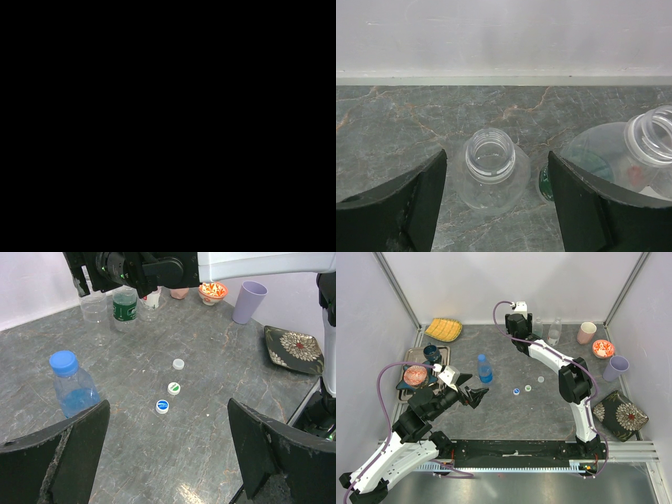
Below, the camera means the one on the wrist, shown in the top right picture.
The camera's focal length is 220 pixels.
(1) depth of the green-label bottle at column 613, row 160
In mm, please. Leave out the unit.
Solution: 148
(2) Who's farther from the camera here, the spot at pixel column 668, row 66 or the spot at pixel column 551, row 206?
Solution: spot at pixel column 668, row 66
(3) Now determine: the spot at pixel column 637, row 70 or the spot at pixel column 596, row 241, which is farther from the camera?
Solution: spot at pixel column 637, row 70
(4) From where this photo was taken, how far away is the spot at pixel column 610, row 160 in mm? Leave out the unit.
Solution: 150
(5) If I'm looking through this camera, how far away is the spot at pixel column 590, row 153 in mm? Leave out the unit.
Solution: 167
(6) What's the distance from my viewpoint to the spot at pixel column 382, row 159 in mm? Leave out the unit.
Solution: 322
